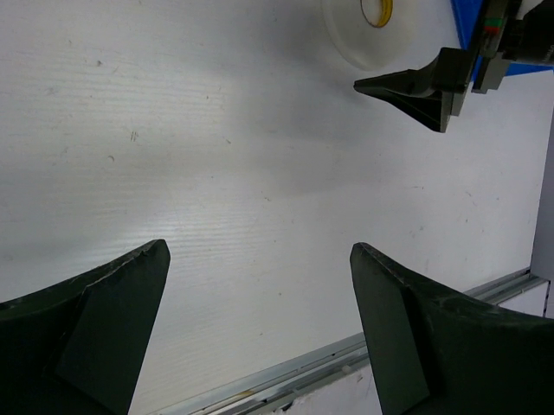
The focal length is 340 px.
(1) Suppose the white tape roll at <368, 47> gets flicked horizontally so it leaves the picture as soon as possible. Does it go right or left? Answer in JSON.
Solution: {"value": "right"}
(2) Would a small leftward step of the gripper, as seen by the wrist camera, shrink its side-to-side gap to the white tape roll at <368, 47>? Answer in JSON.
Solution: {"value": "no"}
